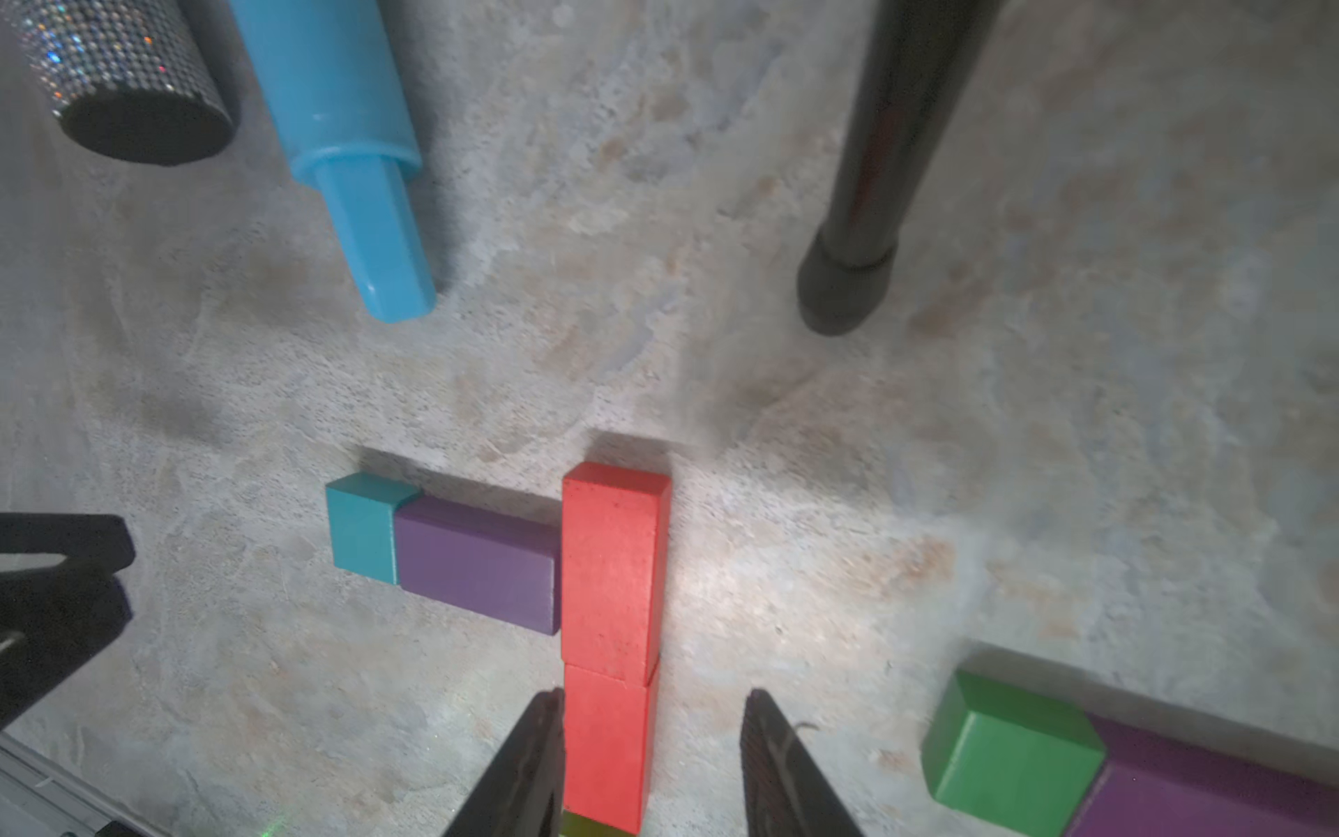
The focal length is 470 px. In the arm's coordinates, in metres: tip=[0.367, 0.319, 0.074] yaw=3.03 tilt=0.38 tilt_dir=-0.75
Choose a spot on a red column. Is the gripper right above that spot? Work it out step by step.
Red column: at (612, 572)
Spot straight below the gripper: (710, 566)
Offset right in the picture ≈ -0.026 m
Offset up in the picture ≈ 0.003 m
Picture right, in the arm's axes = (cos(yaw), sin(yaw)) = (cos(3.03), sin(3.03)) = (-0.994, 0.111)
Picture up, in the arm's axes = (-sin(yaw), cos(yaw)) = (-0.111, -0.994)
Move = offset right × picture right + offset up × picture up = -0.026 × (-0.994, 0.111) + 0.003 × (-0.111, -0.994) = (0.026, -0.006) m
Goal = tip + move = (0.367, 0.319) + (0.026, -0.006) = (0.393, 0.313) m
Distance to move = √(0.026² + (-0.006)²) = 0.027 m
Lined up (within 0.02 m)? 0.027 ≥ 0.02, so no
